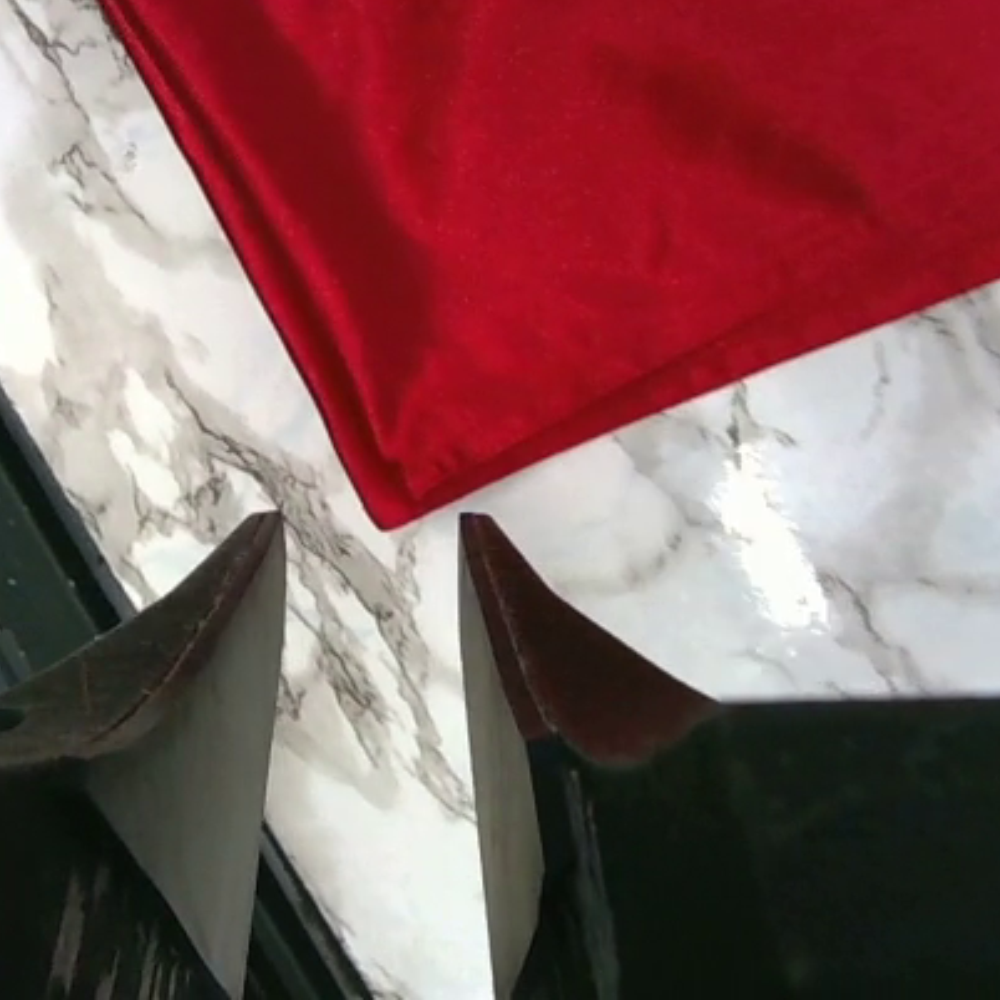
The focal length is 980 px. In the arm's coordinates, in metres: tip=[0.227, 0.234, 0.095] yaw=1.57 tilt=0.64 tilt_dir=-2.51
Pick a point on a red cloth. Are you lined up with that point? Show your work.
Red cloth: at (578, 115)
Where the gripper would land, going straight down: (507, 394)
Error right in the picture: about 0.011 m
Error up in the picture: about 0.057 m
Picture right, in the arm's axes = (cos(yaw), sin(yaw)) = (cos(1.57), sin(1.57)) = (0.001, 1.000)
Picture up, in the arm's axes = (-sin(yaw), cos(yaw)) = (-1.000, 0.001)
Move = error right * picture right + error up * picture up = 0.011 * (0.001, 1.000) + 0.057 * (-1.000, 0.001) = (-0.057, 0.011) m
Target = tip + move = (0.227, 0.234) + (-0.057, 0.011) = (0.170, 0.245) m
Distance to move = sqrt((-0.057)^2 + 0.011^2) = 0.058 m
Lined up (within 0.02 m)? 0.058 >= 0.02, so no
